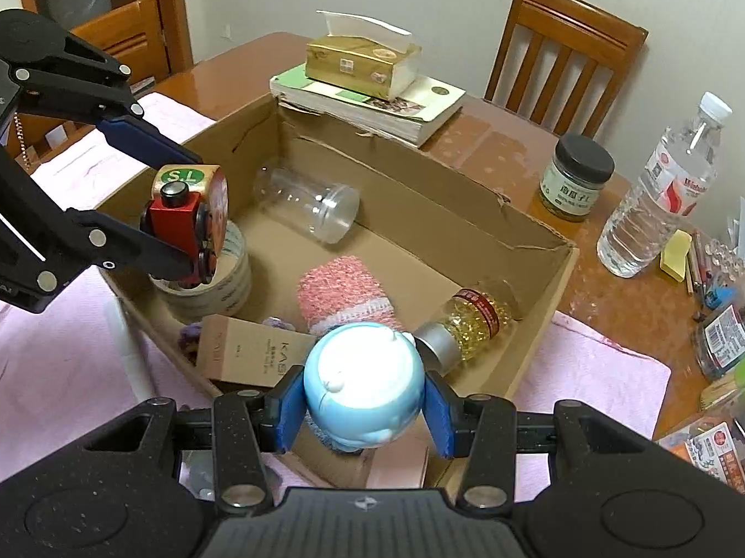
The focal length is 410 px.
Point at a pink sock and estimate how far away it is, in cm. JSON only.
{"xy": [341, 291], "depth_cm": 30.5}
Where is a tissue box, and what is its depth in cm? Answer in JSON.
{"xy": [363, 65], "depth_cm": 47.0}
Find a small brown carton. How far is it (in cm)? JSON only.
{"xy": [248, 346], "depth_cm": 25.4}
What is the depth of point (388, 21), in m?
1.213
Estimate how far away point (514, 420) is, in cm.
8.8
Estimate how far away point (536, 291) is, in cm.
30.4
